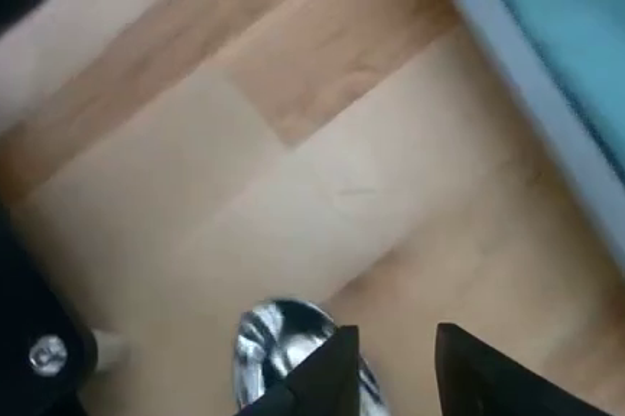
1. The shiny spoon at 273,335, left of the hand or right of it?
left
